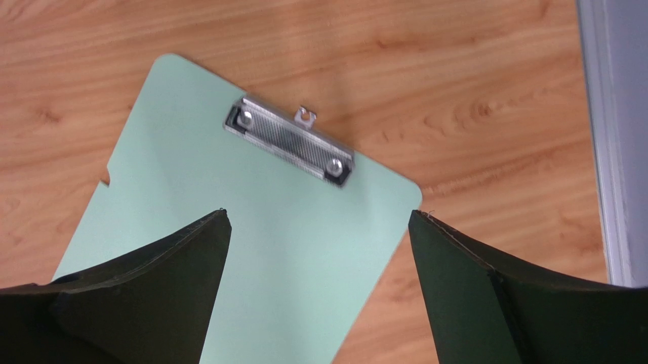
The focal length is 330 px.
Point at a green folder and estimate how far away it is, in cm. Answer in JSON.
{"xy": [318, 231], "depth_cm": 25.1}
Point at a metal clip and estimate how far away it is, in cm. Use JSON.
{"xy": [282, 134], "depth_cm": 24.0}
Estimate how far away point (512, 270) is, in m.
0.079
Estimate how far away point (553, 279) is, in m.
0.070
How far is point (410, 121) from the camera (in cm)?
24.7
